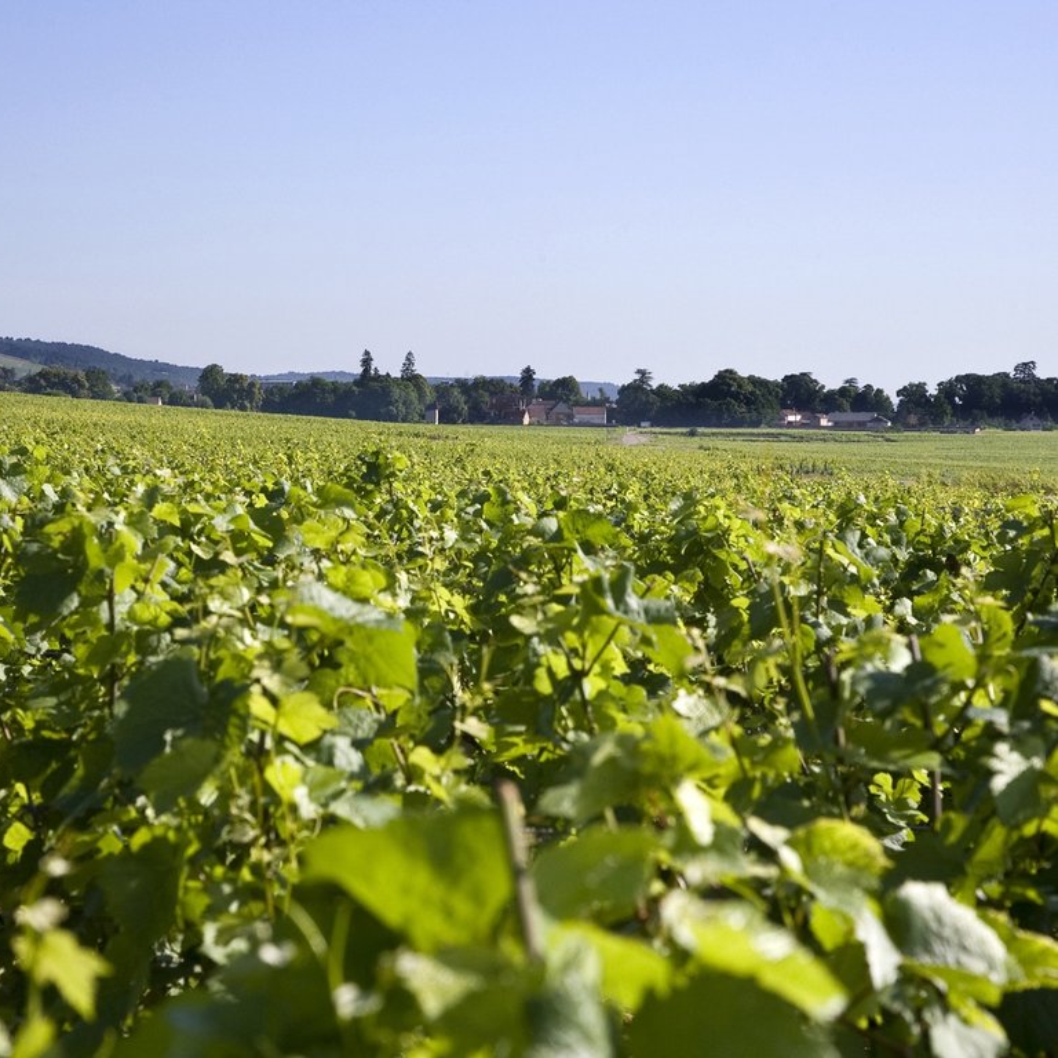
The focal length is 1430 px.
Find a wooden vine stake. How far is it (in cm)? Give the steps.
Location: (520, 868)
Edges: (506, 780), (536, 965)
Apparent span = √((536 - 506)² + (965 - 780)²) = 187 px
Actual span ≈ 18.0 cm
Distance from the camera = focal length × actual span / apparent span = 1430 × 18.0 / 187 = 137.6 cm
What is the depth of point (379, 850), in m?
1.383
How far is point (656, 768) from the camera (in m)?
1.394
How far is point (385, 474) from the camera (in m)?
1.557
